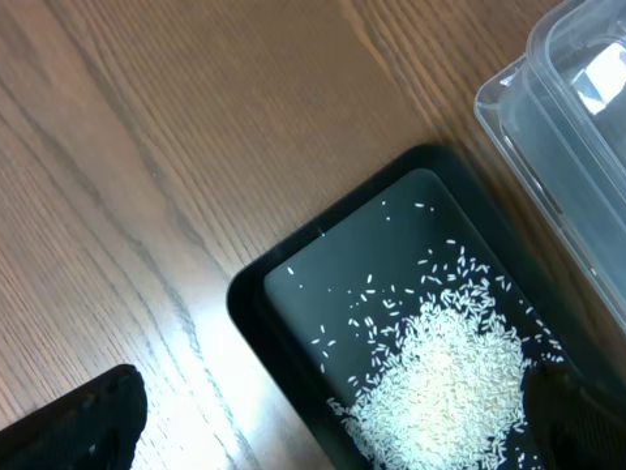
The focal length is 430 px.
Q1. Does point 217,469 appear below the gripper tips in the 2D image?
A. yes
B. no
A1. A

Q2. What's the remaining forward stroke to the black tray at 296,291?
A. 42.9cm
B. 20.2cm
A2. B

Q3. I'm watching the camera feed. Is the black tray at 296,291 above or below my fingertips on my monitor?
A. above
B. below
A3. A

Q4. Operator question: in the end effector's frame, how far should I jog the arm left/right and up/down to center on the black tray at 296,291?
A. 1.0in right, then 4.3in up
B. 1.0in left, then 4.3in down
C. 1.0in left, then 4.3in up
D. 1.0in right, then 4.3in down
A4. B

